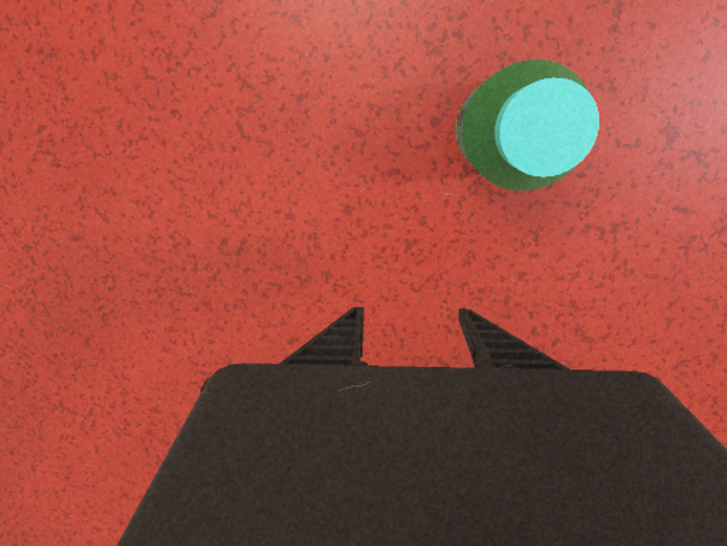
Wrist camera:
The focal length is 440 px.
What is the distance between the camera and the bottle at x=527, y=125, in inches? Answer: 5.6 inches
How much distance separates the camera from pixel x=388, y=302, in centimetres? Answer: 28.4 centimetres
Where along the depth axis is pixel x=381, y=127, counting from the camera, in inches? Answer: 9.9 inches
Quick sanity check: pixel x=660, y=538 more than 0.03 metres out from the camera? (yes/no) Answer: yes
